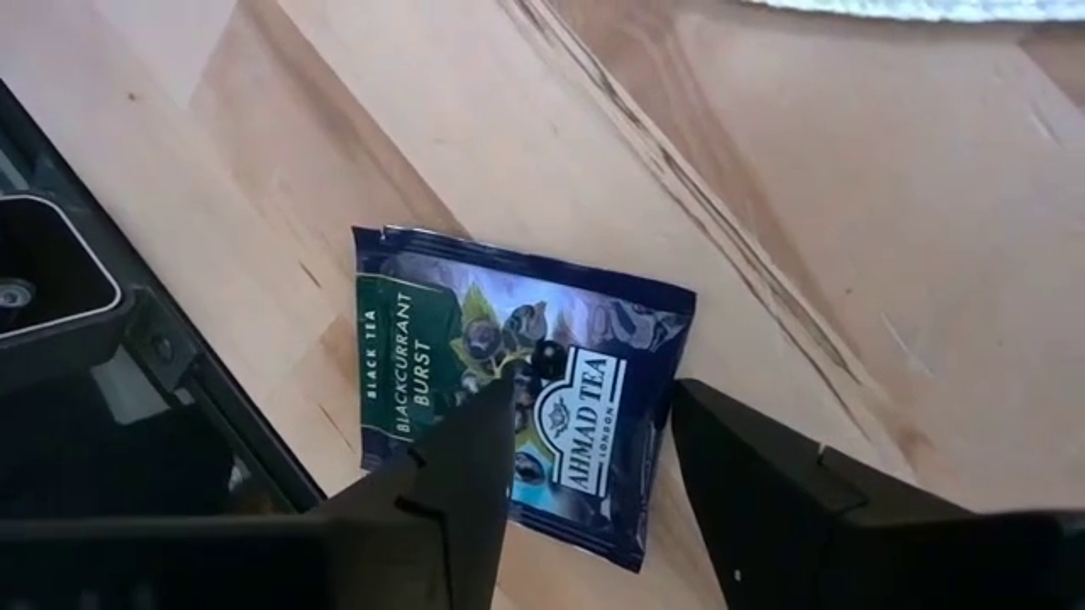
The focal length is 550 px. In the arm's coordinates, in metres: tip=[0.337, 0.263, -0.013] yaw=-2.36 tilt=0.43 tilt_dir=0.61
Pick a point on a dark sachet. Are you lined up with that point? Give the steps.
Dark sachet: at (480, 312)
Where the gripper would land: (606, 399)
Gap right in the picture ≈ -0.024 m
Gap up in the picture ≈ 0.017 m
Picture right, in the arm's axes = (cos(yaw), sin(yaw)) = (cos(-2.36), sin(-2.36)) = (-0.710, -0.704)
Picture up, in the arm's axes = (-sin(yaw), cos(yaw)) = (0.704, -0.710)
Move = gap right * picture right + gap up * picture up = -0.024 * (-0.710, -0.704) + 0.017 * (0.704, -0.710) = (0.029, 0.005) m
New position = tip + move = (0.337, 0.263) + (0.029, 0.005) = (0.366, 0.268) m
Length of the move = sqrt(0.029^2 + 0.005^2) = 0.029 m
Lined up (within 0.02 m)? 0.029 >= 0.02, so no
